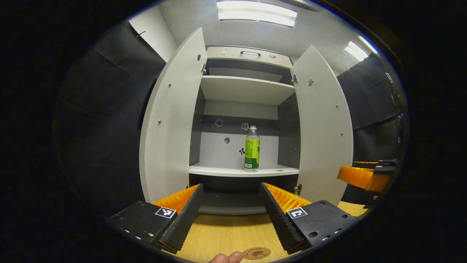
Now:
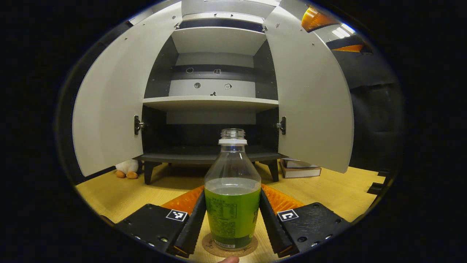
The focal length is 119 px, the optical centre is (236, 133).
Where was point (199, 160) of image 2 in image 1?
[235, 214]
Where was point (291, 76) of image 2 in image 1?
[313, 154]
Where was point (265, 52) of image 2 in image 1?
[291, 111]
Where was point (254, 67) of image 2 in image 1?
[278, 119]
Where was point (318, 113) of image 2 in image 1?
[324, 191]
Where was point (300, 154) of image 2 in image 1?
hidden
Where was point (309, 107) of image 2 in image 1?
[320, 184]
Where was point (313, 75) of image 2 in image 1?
[330, 163]
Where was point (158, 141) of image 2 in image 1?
hidden
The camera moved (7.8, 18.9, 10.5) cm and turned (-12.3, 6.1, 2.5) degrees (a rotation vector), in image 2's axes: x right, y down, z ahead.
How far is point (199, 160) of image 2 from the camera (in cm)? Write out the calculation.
Same point in image 1: (235, 214)
Lens distortion: too large to triangulate
Depth ~ 32.5 cm
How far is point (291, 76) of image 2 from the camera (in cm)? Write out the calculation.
Same point in image 1: (313, 154)
Lens distortion: too large to triangulate
Depth ~ 28.8 cm
